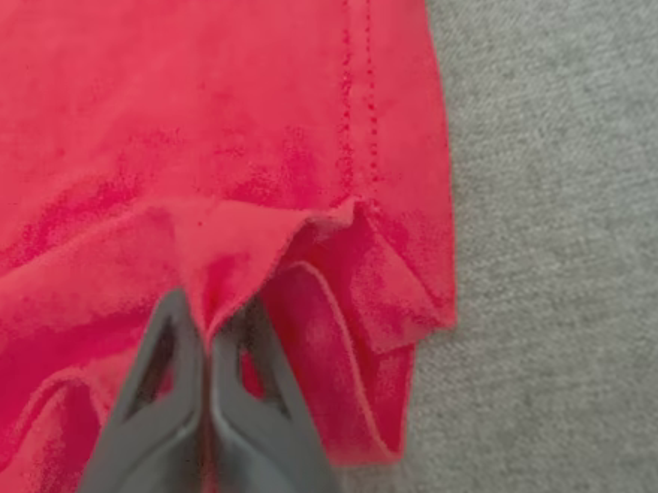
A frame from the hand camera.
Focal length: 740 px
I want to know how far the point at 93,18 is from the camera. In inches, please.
6.3in

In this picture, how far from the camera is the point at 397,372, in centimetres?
12.0cm

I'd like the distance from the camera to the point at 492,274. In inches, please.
4.8in

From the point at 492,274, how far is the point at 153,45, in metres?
0.085m

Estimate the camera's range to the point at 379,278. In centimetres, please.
12.2cm

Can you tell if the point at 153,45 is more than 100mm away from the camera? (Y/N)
Y

